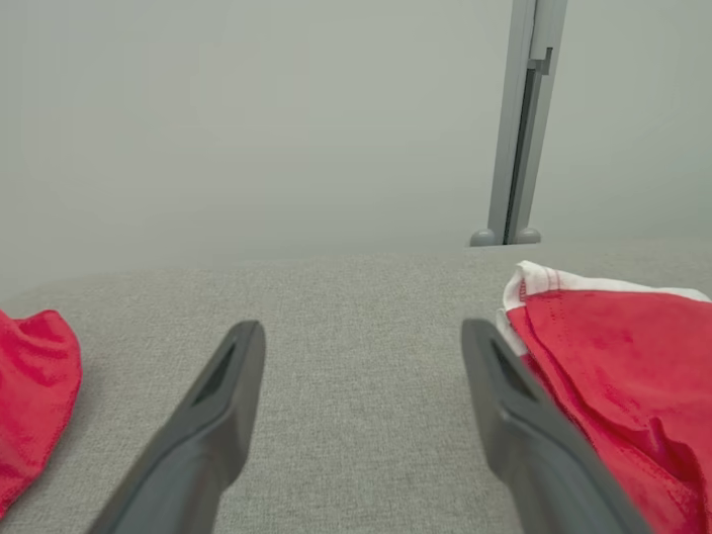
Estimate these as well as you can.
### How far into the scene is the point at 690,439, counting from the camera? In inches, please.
7.2in

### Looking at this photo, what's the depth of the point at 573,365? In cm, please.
20.9cm

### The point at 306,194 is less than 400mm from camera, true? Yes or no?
No

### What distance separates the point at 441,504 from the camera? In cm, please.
21.6cm

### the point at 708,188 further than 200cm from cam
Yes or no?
No

